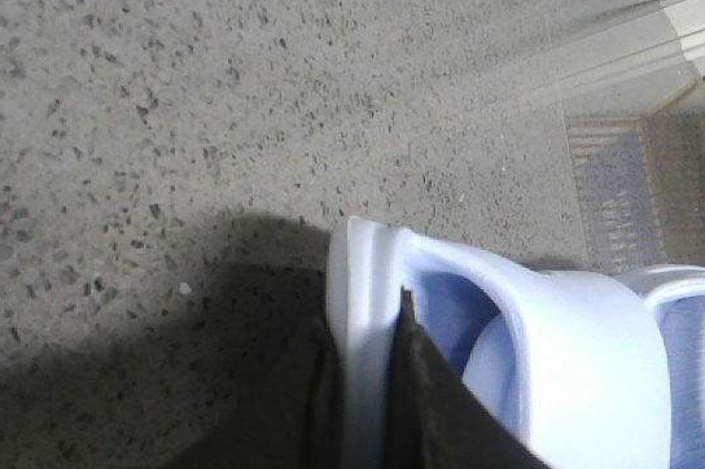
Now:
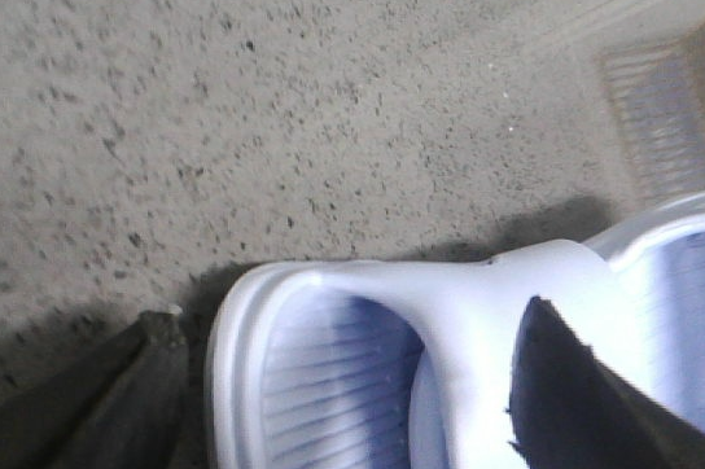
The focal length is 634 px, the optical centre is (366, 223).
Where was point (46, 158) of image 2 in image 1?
[80, 114]
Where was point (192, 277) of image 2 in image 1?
[205, 259]
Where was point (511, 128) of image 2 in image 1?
[504, 169]
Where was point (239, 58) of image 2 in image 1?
[271, 53]
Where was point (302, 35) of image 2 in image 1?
[330, 43]
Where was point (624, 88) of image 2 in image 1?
[599, 150]
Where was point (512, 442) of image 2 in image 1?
hidden
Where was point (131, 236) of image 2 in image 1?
[152, 206]
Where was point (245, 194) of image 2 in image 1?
[263, 186]
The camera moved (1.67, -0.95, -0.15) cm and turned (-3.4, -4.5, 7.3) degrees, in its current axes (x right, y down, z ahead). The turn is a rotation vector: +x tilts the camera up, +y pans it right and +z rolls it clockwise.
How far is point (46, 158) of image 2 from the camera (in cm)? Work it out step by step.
Match in image 1: (80, 114)
Lens distortion: small
Without the rotation = (80, 114) rotated by (3.4, 4.5, -7.3) degrees = (122, 113)
Parallax in x = 122 - 46 = 76 px
Pixels from centre = 122 - 366 = -244 px
Depth = (focal length * move right - pixels from centre * move ahead) / parallax = (634 * 1.67 - (-244) * (-0.15)) / 76 = (1058.78 - 36.6) / 76 = 1022.18 / 76 = 13.4 cm
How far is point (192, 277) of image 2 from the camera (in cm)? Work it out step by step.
Match in image 1: (205, 259)
Lens distortion: small
Without the rotation = (205, 259) rotated by (3.4, 4.5, -7.3) degrees = (261, 238)
Parallax in x = 261 - 192 = 69 px
Pixels from centre = 261 - 366 = -105 px
Depth = (focal length * move right - pixels from centre * move ahead) / parallax = (634 * 1.67 - (-105) * (-0.15)) / 69 = (1058.78 - 15.75) / 69 = 1043.03 / 69 = 15.1 cm
